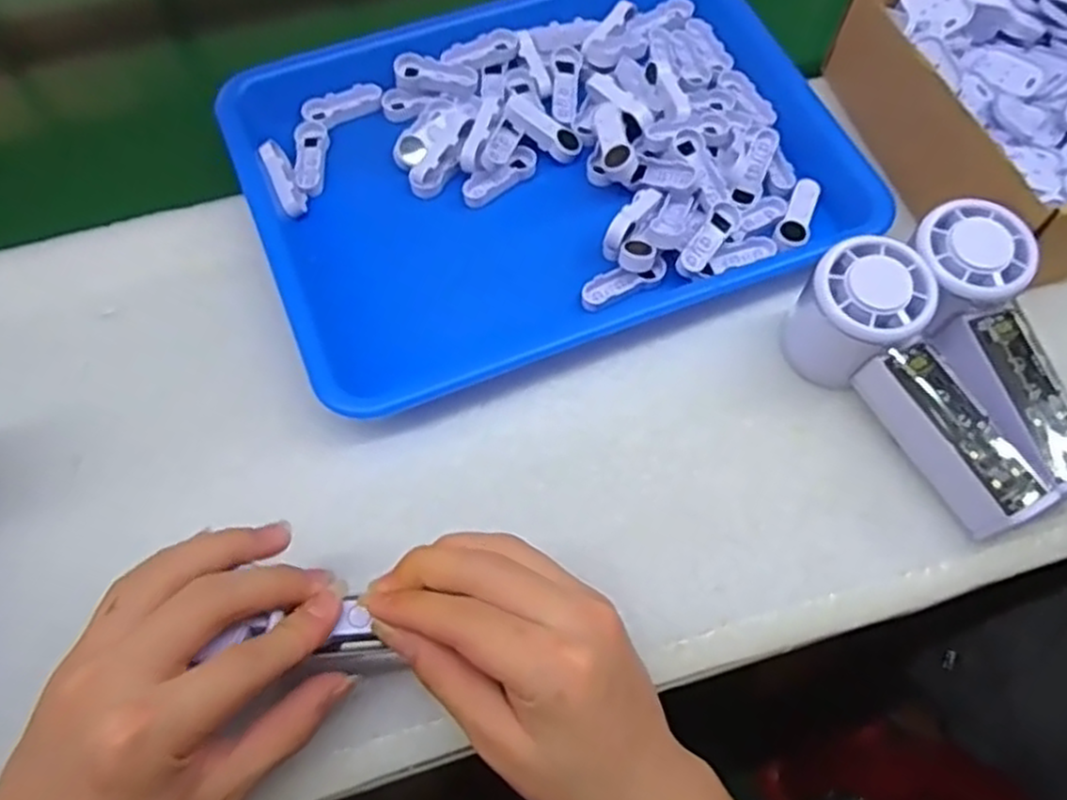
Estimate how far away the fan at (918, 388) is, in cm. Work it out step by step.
Opposite edges: (825, 253), (988, 537)
Real size ≈ 16.2 cm
Size in the image = sqrt((988 - 825)^2 + (537 - 253)^2) = 327 px
Focal length ≈ 740 px
Distance from the camera = focal length * real size / size in the image = 740 * 16.2 / 327 = 36.7 cm
